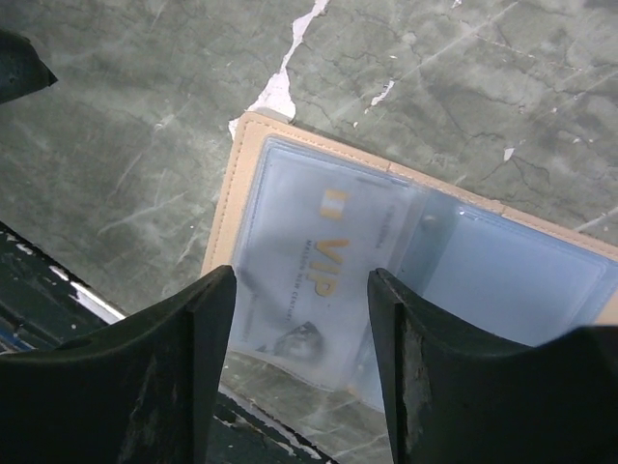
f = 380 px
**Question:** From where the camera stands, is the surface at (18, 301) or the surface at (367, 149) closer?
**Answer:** The surface at (367, 149), I think.

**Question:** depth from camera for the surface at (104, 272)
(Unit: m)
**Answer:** I'd say 0.188 meters.

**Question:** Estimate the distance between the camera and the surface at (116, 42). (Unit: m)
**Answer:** 0.149 meters, roughly.

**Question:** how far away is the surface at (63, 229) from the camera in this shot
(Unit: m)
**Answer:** Close to 0.185 meters.

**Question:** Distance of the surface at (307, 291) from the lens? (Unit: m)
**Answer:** Its depth is about 0.165 meters.

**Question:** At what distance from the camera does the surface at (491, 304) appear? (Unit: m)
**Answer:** 0.148 meters from the camera.

